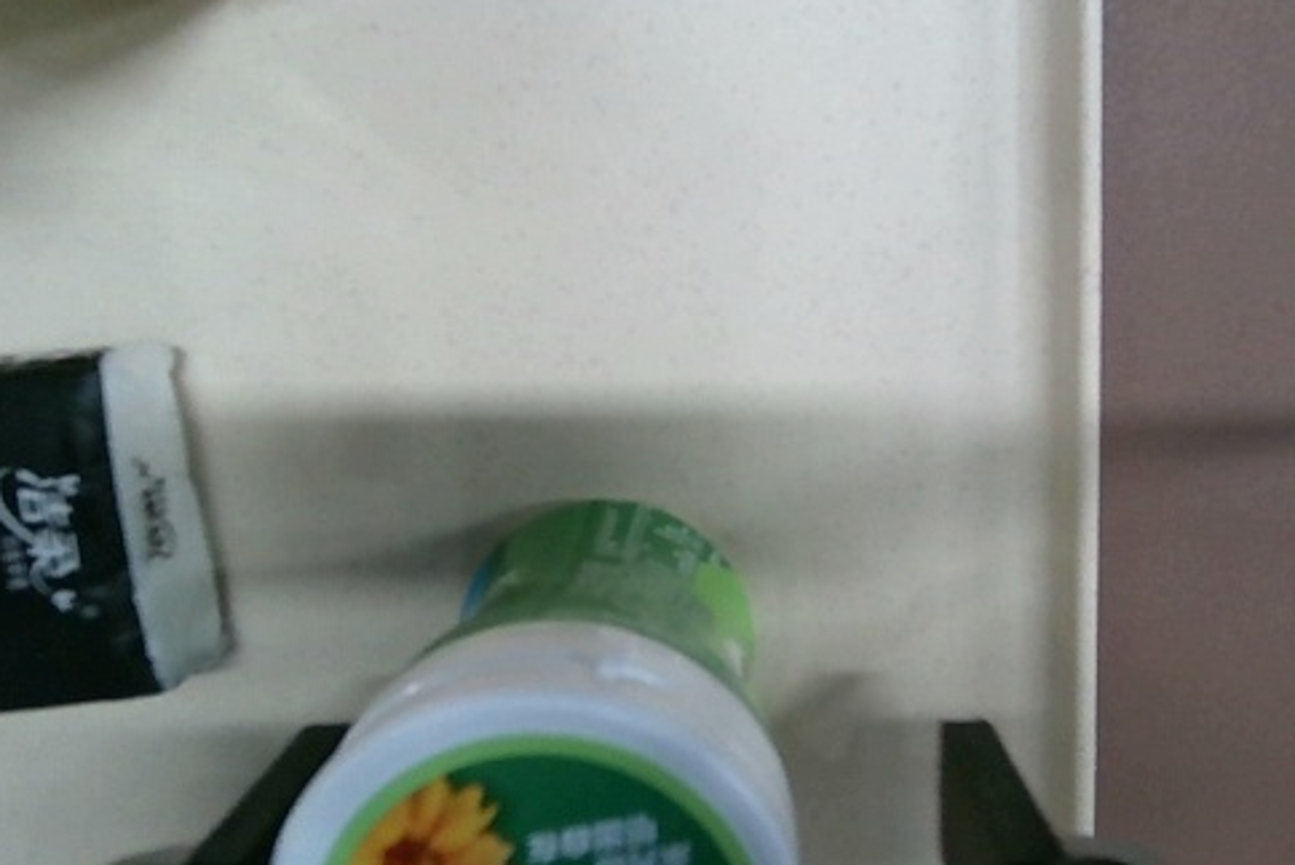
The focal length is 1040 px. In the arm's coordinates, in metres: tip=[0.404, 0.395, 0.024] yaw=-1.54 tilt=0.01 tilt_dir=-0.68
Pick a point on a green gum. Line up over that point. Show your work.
Green gum: pixel (560, 807)
Where the gripper would land: (659, 736)
Error right in the picture: about -0.006 m
Error up in the picture: about 0.017 m (as if seen from straight overhead; perspective puts the point's pixel below the landing spot)
Picture right, in the arm's axes = (cos(yaw), sin(yaw)) = (cos(-1.54), sin(-1.54)) = (0.031, -1.000)
Picture up, in the arm's axes = (-sin(yaw), cos(yaw)) = (1.000, 0.031)
Move = error right * picture right + error up * picture up = -0.006 * (0.031, -1.000) + 0.017 * (1.000, 0.031) = (0.017, 0.007) m
Goal = tip + move = (0.404, 0.395) + (0.017, 0.007) = (0.421, 0.402) m
Length of the move = sqrt(0.017^2 + 0.007^2) = 0.018 m
Lined up before the move (within 0.02 m)? 0.018 < 0.02, so yes
